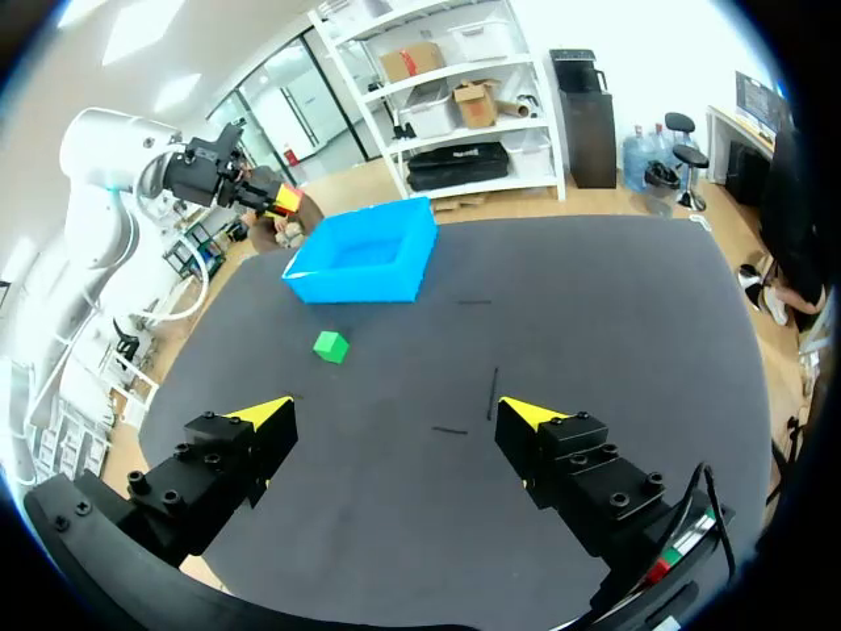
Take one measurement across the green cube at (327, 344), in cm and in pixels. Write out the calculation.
Physical span ≈ 4.5 cm
Endpoints: (317, 339), (346, 354)
Apparent span = √((346 - 317)² + (354 - 339)²) = 33 px
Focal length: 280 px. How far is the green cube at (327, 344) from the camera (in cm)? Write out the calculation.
Distance = focal length × physical span / apparent span = 280 × 4.5 / 33 = 38.2 cm
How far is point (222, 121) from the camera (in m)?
2.792
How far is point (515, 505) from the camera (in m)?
0.180
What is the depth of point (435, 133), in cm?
144.6
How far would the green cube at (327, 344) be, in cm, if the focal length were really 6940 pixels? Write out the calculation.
Distance = focal length × physical span / apparent span = 6940 × 4.5 / 33 = 946.4 cm
